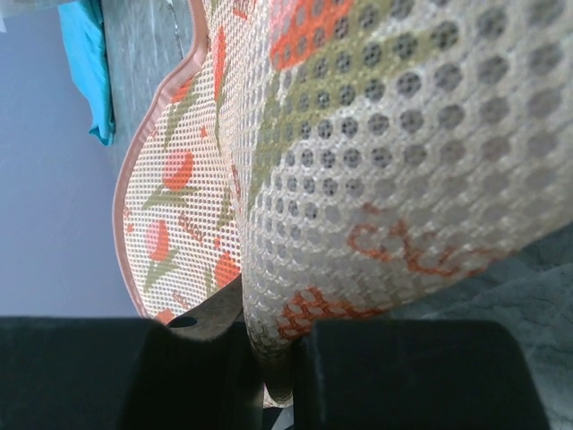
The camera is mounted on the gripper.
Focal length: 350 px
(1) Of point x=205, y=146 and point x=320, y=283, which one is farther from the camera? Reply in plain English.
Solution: Looks like point x=205, y=146.
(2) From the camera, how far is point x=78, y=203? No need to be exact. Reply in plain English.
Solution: 70 cm.
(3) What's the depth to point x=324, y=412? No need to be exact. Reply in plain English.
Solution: Roughly 3 cm from the viewpoint.
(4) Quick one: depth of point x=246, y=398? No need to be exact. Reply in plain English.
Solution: It's about 6 cm away.
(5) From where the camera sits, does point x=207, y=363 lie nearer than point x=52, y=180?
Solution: Yes
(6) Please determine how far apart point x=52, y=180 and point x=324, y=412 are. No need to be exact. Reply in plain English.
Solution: Just about 79 cm.
